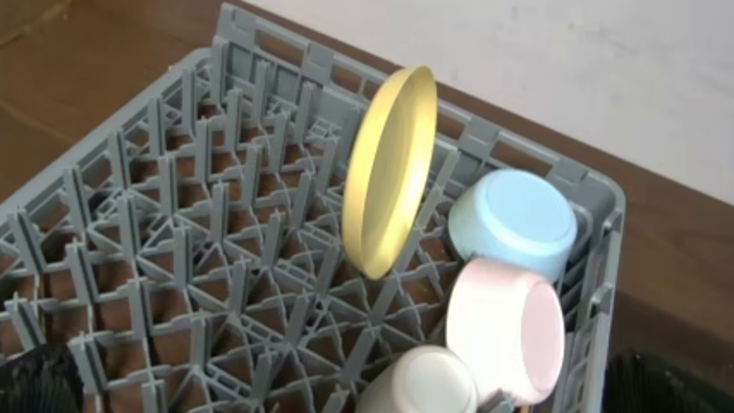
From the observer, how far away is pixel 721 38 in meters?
0.611

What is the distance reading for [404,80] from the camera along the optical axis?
1.375 feet

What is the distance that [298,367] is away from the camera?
18.04 inches

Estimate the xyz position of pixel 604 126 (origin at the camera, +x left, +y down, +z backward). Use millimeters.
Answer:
(-303, -103, -727)

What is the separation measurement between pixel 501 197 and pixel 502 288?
0.382 feet

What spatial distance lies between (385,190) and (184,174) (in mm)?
206

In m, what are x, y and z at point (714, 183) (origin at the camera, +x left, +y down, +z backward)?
(-0.441, -0.030, -0.730)

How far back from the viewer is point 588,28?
2.130ft

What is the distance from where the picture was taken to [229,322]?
0.464 m

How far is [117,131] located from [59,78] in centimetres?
15.9

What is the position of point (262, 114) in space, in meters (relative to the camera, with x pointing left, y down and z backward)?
(0.120, -0.104, -0.624)

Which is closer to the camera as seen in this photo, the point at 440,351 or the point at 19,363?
the point at 19,363

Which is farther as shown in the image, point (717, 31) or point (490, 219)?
point (717, 31)

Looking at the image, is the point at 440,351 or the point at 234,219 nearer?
the point at 440,351

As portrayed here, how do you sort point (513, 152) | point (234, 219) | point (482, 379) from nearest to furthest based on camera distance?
point (482, 379) → point (234, 219) → point (513, 152)

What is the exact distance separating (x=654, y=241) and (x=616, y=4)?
0.898ft

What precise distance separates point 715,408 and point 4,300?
0.500 metres

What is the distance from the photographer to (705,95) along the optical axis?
0.659 metres

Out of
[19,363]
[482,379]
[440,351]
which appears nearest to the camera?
[19,363]

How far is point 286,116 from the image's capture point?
556mm

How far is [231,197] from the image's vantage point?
554 millimetres

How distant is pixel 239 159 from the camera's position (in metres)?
0.585

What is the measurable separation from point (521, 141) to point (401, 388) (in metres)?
0.309
